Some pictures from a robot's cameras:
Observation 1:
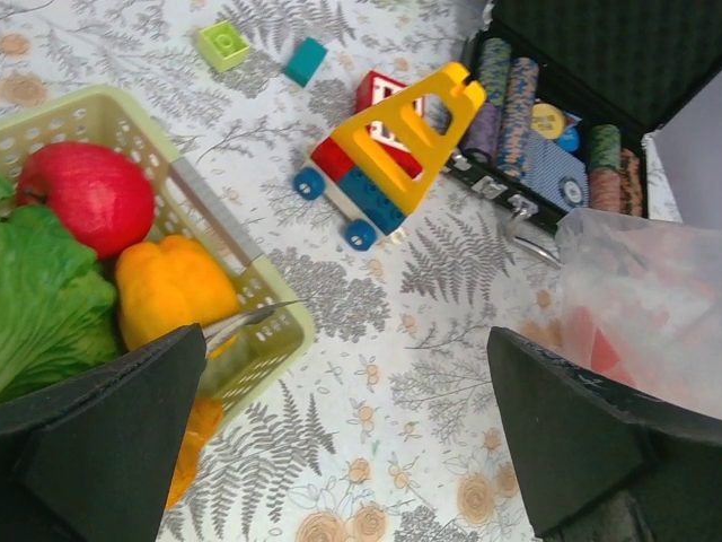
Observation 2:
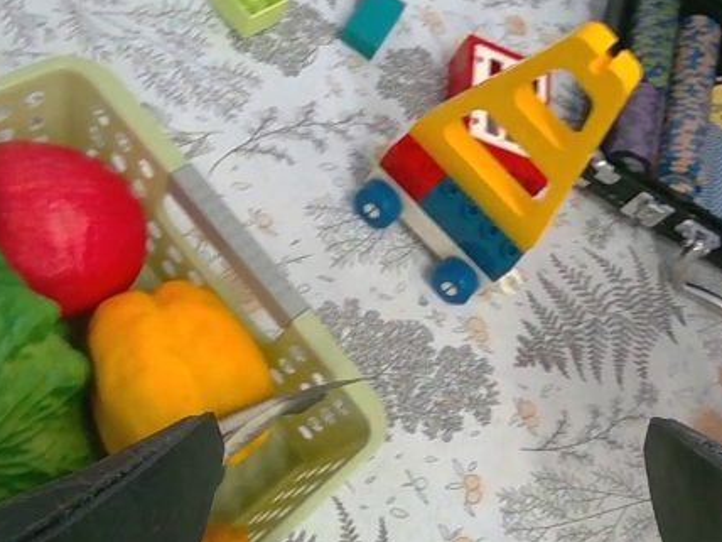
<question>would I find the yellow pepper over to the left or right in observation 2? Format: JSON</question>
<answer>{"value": "left"}</answer>
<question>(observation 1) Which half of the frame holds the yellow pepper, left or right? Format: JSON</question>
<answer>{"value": "left"}</answer>
